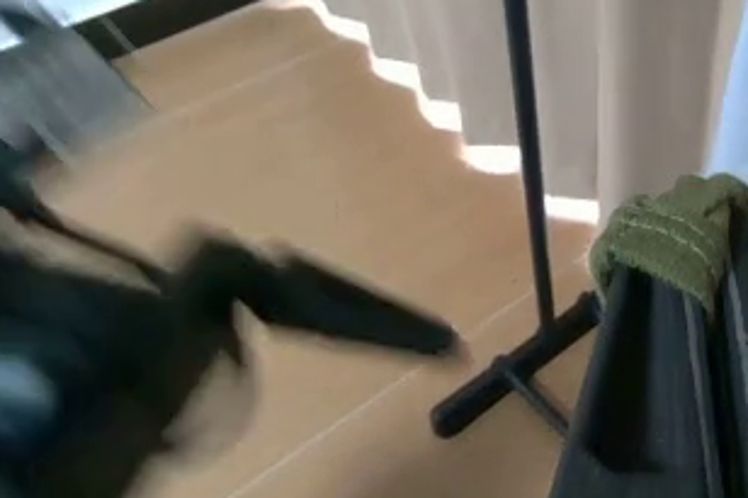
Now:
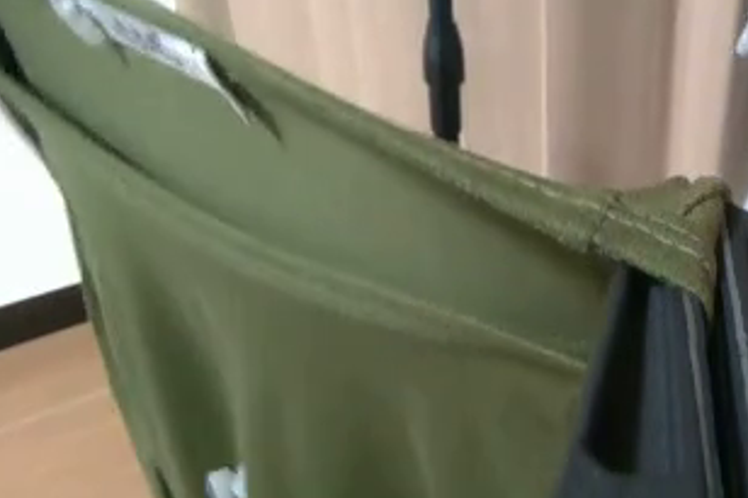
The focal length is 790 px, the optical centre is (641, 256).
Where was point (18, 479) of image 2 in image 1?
[106, 200]
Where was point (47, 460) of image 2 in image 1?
[129, 182]
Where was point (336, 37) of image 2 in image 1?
out of view
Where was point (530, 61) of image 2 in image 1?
out of view
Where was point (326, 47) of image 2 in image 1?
out of view
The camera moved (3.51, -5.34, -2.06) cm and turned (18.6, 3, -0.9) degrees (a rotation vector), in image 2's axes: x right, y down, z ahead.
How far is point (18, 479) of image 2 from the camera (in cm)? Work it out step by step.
Match in image 1: (106, 200)
Lens distortion: too large to triangulate
Depth ≈ 129.2 cm
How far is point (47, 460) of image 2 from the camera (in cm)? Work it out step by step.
Match in image 1: (129, 182)
Lens distortion: too large to triangulate
Depth ≈ 133.2 cm
